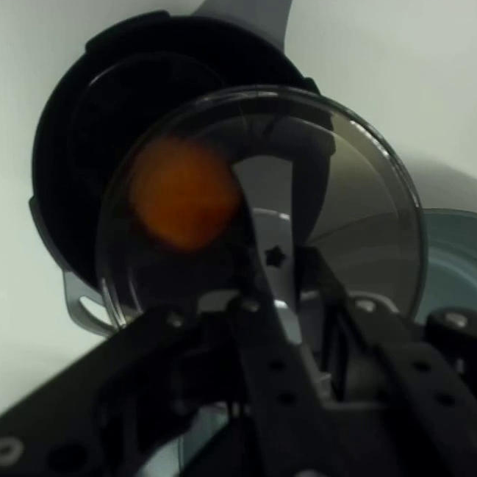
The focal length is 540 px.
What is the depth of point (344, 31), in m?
0.283
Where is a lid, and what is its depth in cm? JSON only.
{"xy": [262, 174], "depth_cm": 18.0}
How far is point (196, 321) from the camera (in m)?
0.121
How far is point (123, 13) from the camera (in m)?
0.262
